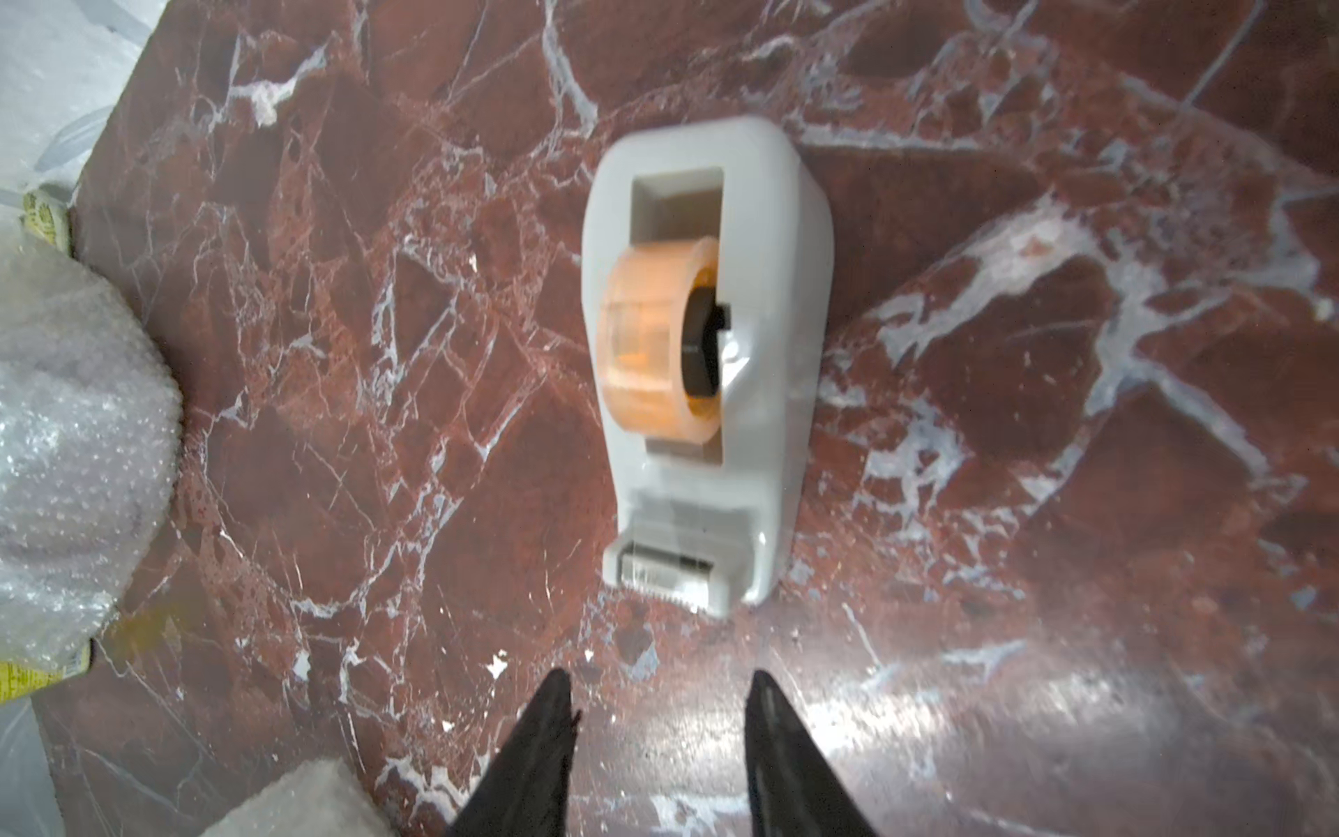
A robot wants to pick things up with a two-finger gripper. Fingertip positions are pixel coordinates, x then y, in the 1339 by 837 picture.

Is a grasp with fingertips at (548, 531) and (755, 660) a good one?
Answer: No

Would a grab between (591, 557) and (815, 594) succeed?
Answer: No

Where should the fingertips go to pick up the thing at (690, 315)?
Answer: [[576, 368], [842, 405]]

